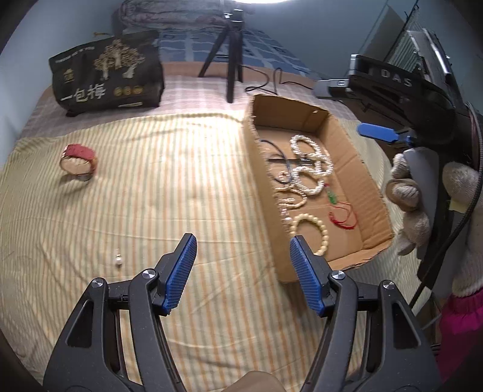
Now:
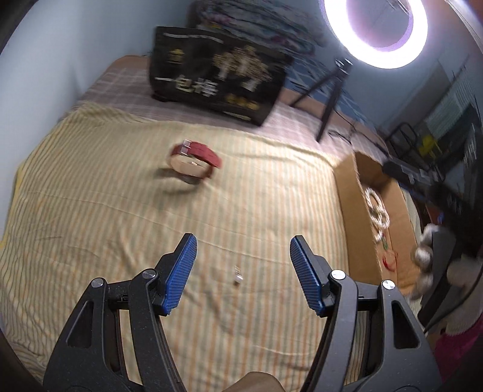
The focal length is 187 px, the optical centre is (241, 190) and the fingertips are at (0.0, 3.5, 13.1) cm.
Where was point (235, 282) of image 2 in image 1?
[117, 265]
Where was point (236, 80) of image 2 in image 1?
[118, 74]
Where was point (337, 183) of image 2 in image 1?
[245, 137]
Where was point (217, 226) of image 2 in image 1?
[100, 213]
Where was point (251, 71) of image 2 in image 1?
[126, 60]
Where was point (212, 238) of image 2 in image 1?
[96, 225]
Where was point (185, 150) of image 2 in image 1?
[64, 154]
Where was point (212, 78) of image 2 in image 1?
[99, 81]
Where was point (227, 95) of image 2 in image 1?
[115, 90]
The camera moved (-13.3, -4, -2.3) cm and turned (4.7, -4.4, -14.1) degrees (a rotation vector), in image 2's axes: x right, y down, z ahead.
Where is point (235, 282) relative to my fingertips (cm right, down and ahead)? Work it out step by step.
In image 1: (117, 265)
Lens distortion: too large to triangulate
Estimated depth ≈ 18.5 cm
Right of the camera ≈ -0.7 cm
Down from the camera ≈ 10.1 cm
From the fingertips = (right, down, depth) - fingertips = (-0.7, 10.1, 18.5) - (0.0, 3.5, 13.1) = (-0.7, 6.6, 5.4) cm
Between the fingers? no
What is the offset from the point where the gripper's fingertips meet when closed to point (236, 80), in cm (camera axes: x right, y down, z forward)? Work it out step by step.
In image 1: (118, 74)
Lens distortion: too large to triangulate
Estimated depth ≈ 26.9 cm
Right of the camera ≈ -0.9 cm
Down from the camera ≈ -18.0 cm
From the fingertips = (right, down, depth) - fingertips = (-0.9, -18.0, 26.9) - (0.0, 3.5, 13.1) = (-0.9, -21.5, 13.8) cm
Between the fingers? no
